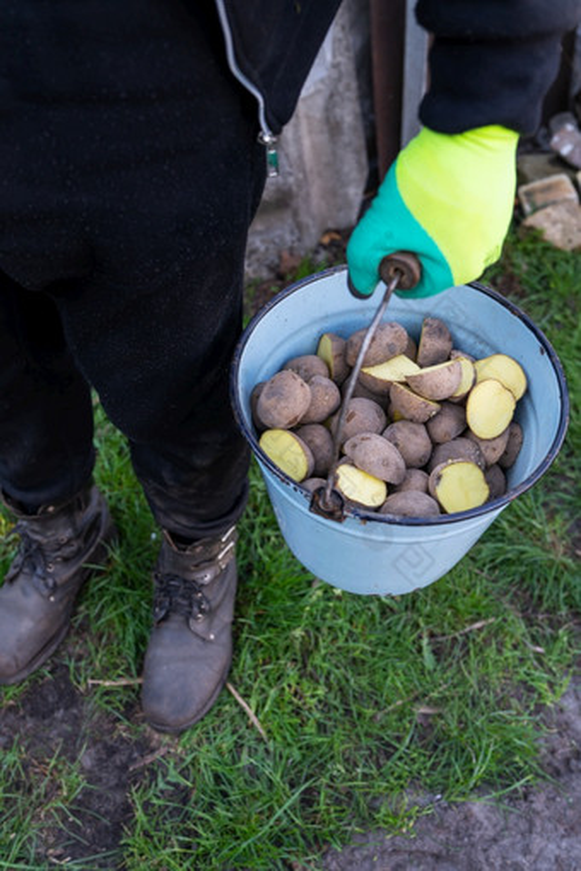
For this image, determine the depth of the green and yellow glove. In m, please. Just the number. 1.00
How much distance separates the camera from the potato located at [376, 456]? In m, please. Just the number. 1.16
By what amount is the surface at [322, 600] deeper than the surface at [204, 46]? In m, please. Just the number. 0.49
In three-dimensional space, how far apart are the green and yellow glove located at [440, 209] and the potato located at [376, 456]? In m, please. Just the number. 0.26
The surface at [272, 550] vs the cut potato with yellow flesh located at [489, 409]: is the first one nearer the camera? No
what is distance of the surface at [195, 518] to the camera
In m, please. Just the number. 1.26
